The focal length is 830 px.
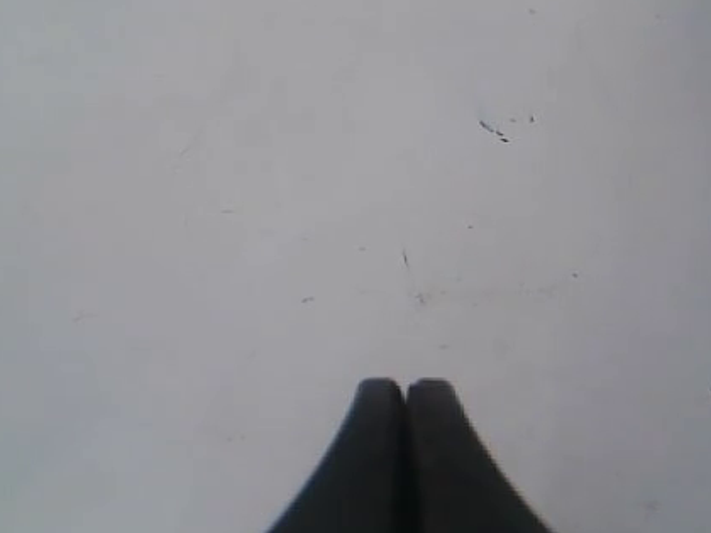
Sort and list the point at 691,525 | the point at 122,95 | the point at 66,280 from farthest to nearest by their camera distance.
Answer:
the point at 122,95 > the point at 66,280 > the point at 691,525

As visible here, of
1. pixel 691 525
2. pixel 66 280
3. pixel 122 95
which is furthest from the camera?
pixel 122 95

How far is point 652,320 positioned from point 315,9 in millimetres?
211

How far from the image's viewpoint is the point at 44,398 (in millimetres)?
253

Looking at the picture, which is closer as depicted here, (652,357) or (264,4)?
(652,357)

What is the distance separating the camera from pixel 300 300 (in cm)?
27.9

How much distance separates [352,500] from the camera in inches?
3.32

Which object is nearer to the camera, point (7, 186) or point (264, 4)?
point (7, 186)

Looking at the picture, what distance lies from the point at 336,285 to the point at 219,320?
4.0 centimetres

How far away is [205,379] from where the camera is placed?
0.258m

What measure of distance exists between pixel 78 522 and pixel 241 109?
173 mm

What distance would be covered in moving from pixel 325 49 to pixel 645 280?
0.171m

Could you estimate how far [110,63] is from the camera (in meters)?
0.358

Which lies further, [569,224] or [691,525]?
[569,224]

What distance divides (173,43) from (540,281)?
0.638 feet

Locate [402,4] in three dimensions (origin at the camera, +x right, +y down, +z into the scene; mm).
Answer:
(22, -124, 388)

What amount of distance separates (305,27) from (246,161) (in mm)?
88

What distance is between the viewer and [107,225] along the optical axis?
29.9 centimetres

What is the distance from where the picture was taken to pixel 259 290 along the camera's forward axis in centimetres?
28.1

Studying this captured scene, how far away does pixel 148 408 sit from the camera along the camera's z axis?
0.824ft

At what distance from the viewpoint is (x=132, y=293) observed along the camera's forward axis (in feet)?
0.917

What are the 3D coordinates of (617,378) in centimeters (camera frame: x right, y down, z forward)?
(8.2, 3.5, 26.1)

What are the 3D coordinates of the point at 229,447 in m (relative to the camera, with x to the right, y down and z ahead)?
(-0.036, 0.051, 0.242)
